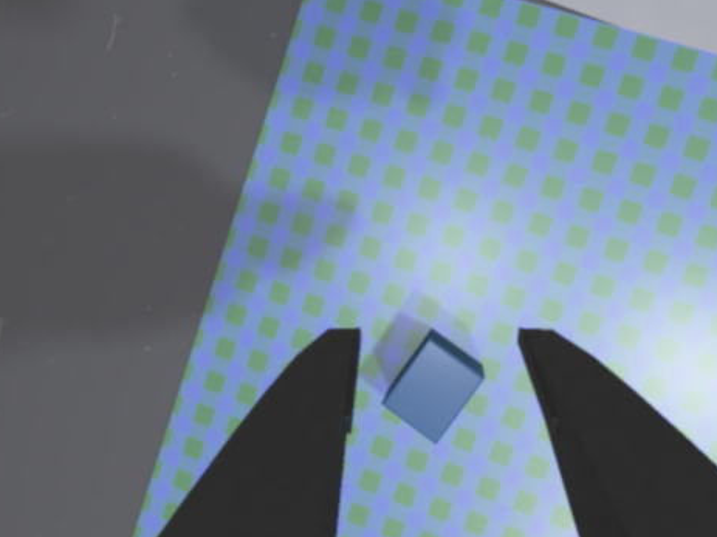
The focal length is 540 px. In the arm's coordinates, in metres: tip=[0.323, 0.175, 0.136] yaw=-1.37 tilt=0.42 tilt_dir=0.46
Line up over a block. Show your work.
Block: at (434, 386)
Spot straight below the gripper: (448, 289)
Offset right in the image ≈ -0.004 m
Offset up in the image ≈ -0.036 m
Image right, in the arm's axes = (cos(yaw), sin(yaw)) = (cos(-1.37), sin(-1.37)) = (0.199, -0.980)
Image up, in the arm's axes = (-sin(yaw), cos(yaw)) = (0.980, 0.199)
Move = offset right × image right + offset up × image up = -0.004 × (0.199, -0.980) + (-0.036) × (0.980, 0.199) = (-0.036, -0.003) m
Goal = tip + move = (0.323, 0.175) + (-0.036, -0.003) = (0.287, 0.172) m
Distance to move = √((-0.036)² + (-0.003)²) = 0.036 m
Lined up to begin with (within 0.02 m)? 0.036 ≥ 0.02, so no
